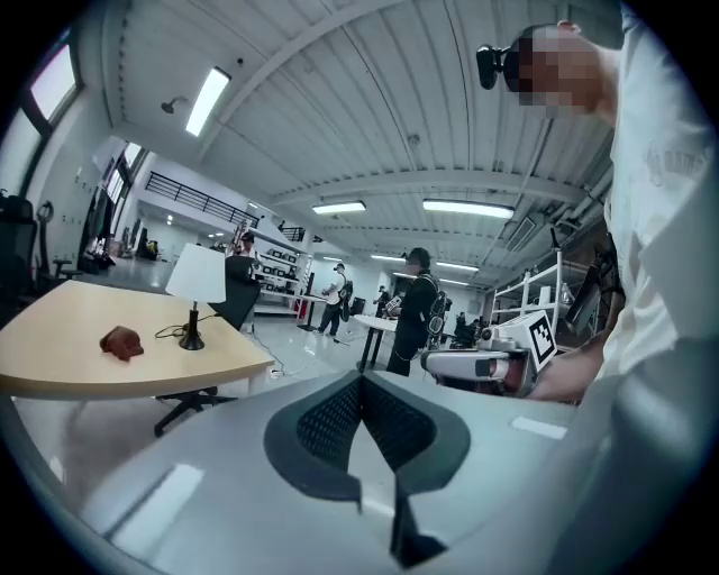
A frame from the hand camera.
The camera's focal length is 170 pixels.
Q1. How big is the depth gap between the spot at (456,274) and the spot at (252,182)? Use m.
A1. 1.49 metres.

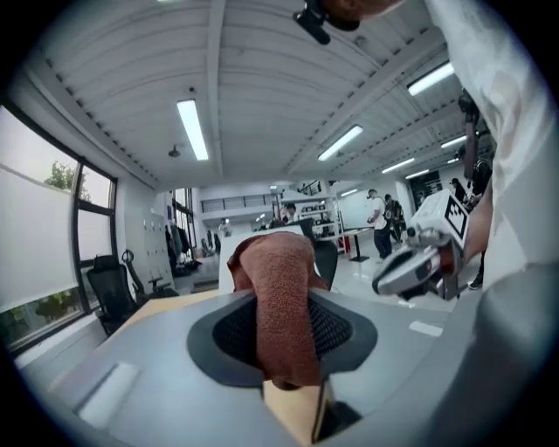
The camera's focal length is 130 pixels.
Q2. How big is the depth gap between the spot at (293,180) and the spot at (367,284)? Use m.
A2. 2.14 metres.

